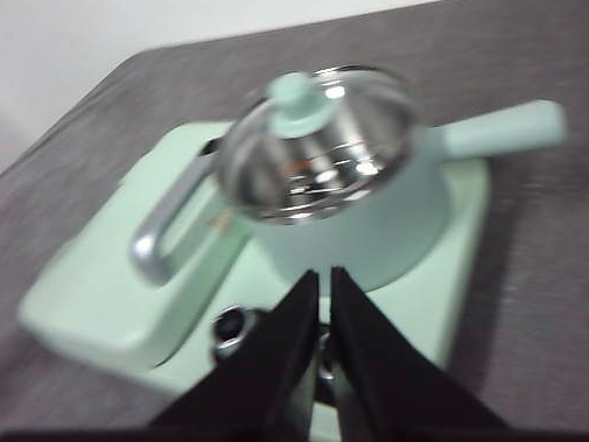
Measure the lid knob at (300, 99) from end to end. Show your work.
Actual size ≈ 4.2 cm
Opposite edges: (298, 72), (303, 136)
Apparent size = √((303 - 298)² + (136 - 72)²) = 64 px
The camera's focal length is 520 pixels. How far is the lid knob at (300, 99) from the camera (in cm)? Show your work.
Distance = focal length · actual size / apparent size = 520 · 4.2 / 64 = 34.1 cm
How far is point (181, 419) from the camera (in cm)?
6.8
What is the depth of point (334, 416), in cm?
30.7
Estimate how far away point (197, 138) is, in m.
0.544
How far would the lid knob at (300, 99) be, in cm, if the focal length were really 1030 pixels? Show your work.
Distance = focal length · actual size / apparent size = 1030 · 4.2 / 64 = 67.6 cm
